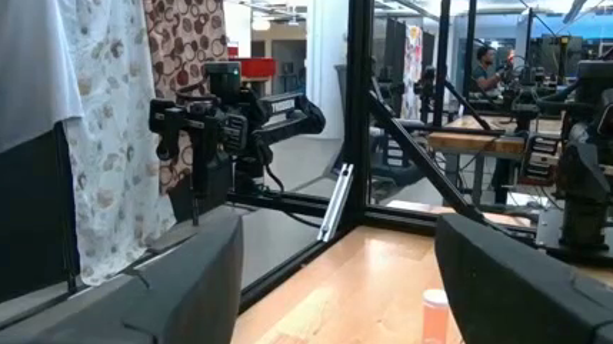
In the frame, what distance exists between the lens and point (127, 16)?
2464mm

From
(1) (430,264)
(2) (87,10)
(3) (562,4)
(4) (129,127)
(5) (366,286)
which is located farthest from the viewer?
(3) (562,4)

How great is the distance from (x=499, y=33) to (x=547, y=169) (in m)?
4.16

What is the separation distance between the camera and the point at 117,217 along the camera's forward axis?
2.50m

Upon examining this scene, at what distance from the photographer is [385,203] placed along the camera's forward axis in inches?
40.21

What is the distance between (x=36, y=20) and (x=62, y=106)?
36.1cm

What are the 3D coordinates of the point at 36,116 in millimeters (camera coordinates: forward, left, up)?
(1892, 1121, 232)

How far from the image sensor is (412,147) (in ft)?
2.65

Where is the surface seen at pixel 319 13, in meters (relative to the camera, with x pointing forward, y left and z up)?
(4.528, -0.128, 1.574)

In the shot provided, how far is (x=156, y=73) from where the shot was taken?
2702mm

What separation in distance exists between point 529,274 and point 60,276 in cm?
246.4

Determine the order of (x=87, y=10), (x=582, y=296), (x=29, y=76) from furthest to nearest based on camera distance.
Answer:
1. (x=87, y=10)
2. (x=29, y=76)
3. (x=582, y=296)

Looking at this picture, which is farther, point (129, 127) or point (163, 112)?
point (129, 127)

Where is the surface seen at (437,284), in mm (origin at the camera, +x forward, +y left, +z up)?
(599, -170, -146)

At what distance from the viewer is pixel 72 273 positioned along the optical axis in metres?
2.21

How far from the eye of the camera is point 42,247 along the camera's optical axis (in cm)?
207.8

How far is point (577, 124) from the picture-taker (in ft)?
1.95

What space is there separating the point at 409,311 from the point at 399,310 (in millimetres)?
11

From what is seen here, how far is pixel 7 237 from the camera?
1.94m

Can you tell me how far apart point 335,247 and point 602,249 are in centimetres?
38.3

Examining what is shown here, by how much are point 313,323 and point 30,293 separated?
2011mm

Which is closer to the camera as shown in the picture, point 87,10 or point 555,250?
point 555,250

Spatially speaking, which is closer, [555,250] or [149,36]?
[555,250]
